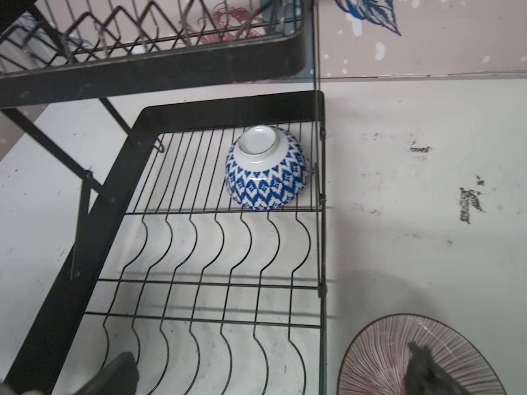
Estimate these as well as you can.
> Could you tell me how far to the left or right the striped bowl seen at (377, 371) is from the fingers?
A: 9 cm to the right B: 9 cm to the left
A
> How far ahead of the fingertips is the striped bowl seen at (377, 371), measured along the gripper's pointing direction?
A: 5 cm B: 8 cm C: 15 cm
B
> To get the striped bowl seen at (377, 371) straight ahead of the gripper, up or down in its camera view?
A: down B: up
A
